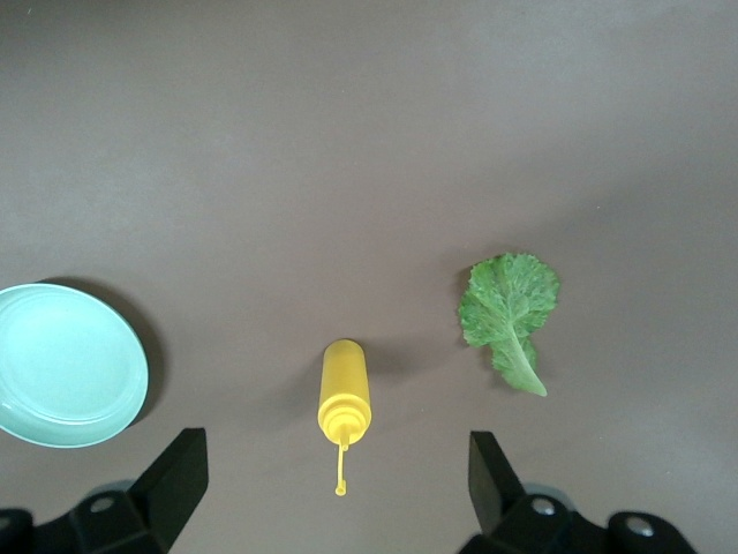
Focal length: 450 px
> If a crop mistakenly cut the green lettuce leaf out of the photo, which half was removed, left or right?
right
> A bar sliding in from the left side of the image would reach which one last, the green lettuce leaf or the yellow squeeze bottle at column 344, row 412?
the green lettuce leaf
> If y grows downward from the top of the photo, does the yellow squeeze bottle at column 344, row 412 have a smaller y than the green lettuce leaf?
no
